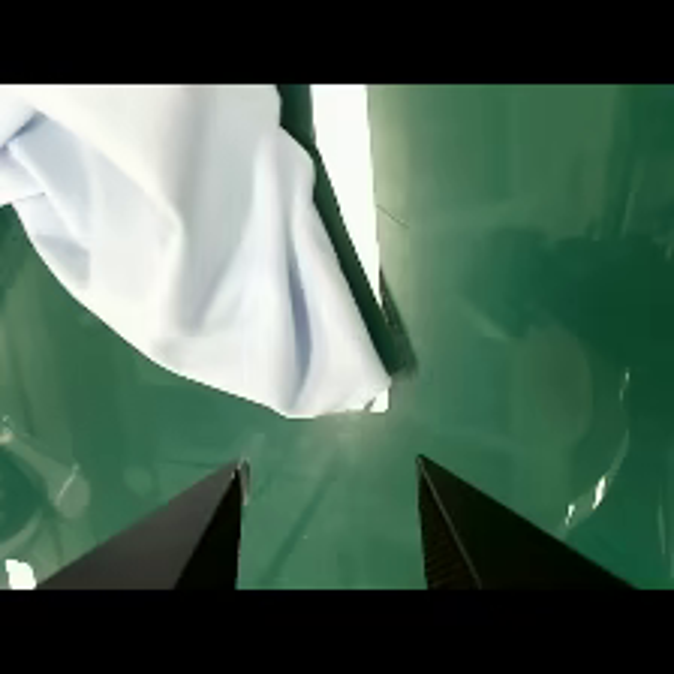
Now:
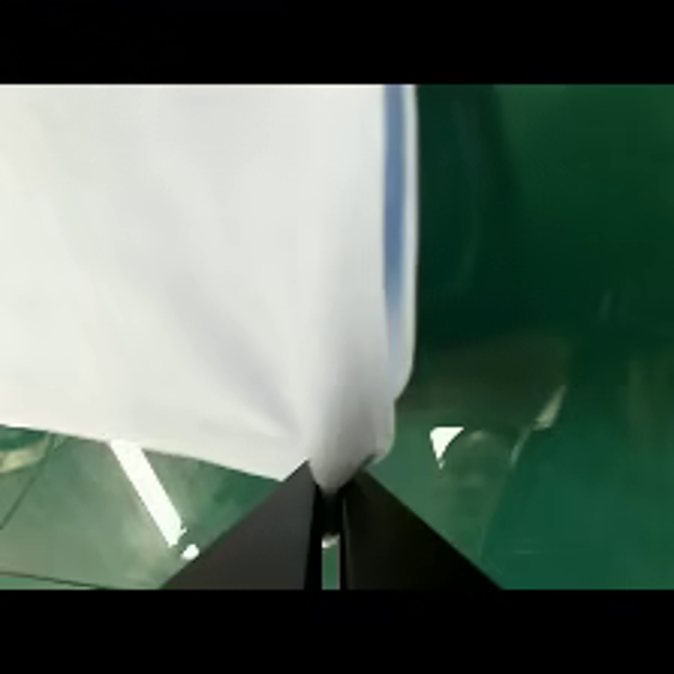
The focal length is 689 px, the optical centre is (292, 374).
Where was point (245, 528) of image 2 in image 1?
on the gripper
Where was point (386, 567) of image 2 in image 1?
on the gripper
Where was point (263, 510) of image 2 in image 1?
on the gripper
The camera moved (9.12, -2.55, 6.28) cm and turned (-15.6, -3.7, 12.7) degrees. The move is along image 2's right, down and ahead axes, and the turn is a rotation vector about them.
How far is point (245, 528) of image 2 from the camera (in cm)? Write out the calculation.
In image 1: it moves with the camera, so can't triangulate
Depth by eye ≈ 12.6 cm
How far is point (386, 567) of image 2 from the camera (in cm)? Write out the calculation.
In image 1: it moves with the camera, so can't triangulate
Depth by eye ≈ 11.2 cm
